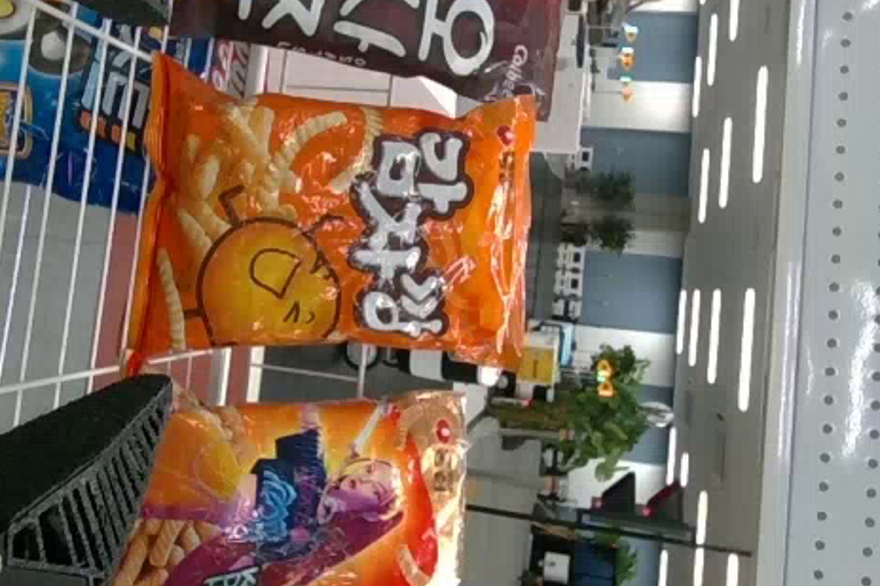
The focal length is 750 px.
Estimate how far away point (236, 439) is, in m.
0.387
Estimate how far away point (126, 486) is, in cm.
11.8
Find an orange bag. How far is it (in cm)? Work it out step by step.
Pixel: (308, 220)
Edges: (147, 214), (525, 244)
Size in pixels = sqrt((525 - 147)^2 + (244 - 214)^2) = 379 px
Physical size: about 22.2 cm
Distance = focal length * physical size / size in pixels = 750 * 22.2 / 379 = 43.9 cm
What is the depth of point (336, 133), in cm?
40.9
